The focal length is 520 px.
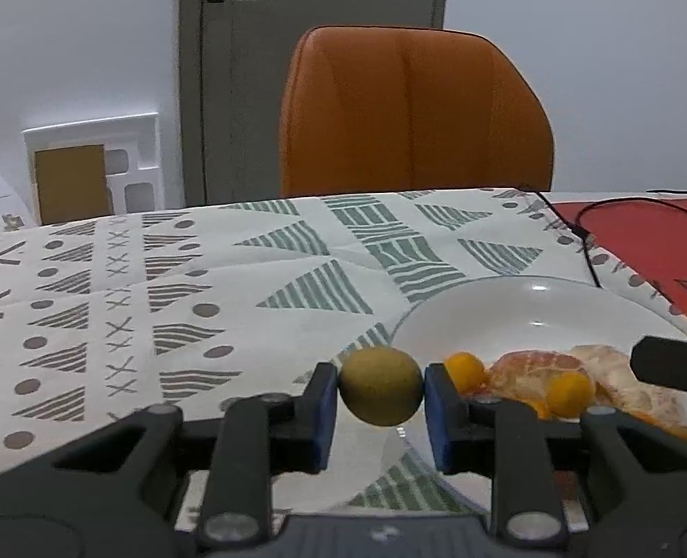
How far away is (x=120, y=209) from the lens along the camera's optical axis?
157.7 cm

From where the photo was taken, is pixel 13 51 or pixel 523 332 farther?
pixel 13 51

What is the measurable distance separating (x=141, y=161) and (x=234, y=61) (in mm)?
436

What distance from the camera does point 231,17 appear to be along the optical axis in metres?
1.427

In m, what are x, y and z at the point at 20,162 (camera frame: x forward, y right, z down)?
(1.428, -1.071, -0.363)

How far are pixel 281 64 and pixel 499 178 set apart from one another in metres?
1.003

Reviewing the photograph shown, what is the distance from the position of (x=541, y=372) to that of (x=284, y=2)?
4.970ft

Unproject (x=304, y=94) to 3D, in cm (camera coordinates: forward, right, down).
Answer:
(65.9, -5.4, -24.5)

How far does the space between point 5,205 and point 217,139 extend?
0.727m

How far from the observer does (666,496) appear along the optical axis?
0.191 feet

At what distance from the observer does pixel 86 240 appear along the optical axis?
1.390 feet

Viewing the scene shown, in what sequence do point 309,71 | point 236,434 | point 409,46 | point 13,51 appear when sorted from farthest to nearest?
1. point 13,51
2. point 409,46
3. point 309,71
4. point 236,434

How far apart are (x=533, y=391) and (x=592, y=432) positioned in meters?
0.199

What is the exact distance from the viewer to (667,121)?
0.855m

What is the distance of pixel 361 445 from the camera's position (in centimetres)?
25.6

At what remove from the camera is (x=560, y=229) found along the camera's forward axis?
475mm

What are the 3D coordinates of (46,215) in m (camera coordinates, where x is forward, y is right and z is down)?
(1.476, -0.971, -0.193)

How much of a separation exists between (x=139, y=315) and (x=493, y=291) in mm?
237

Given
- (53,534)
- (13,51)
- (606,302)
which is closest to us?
(53,534)

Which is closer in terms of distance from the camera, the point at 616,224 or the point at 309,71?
the point at 616,224

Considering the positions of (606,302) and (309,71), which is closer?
(606,302)

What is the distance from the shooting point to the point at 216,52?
1.468m

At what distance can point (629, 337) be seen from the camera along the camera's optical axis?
0.986ft
